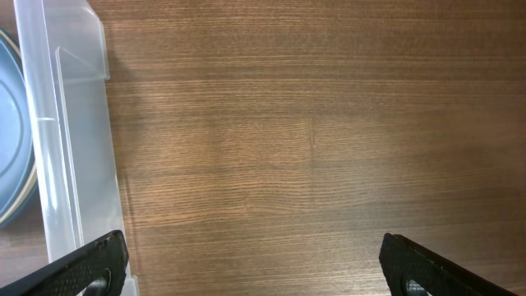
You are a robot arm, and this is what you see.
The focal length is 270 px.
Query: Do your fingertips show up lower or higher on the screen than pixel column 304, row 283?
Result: higher
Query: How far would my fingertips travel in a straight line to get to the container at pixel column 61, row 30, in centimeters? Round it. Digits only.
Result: 18
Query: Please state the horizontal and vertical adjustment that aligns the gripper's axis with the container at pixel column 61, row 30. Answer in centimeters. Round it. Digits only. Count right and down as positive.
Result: (-13, -7)
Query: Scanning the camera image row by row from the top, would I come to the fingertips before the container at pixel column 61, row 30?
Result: no
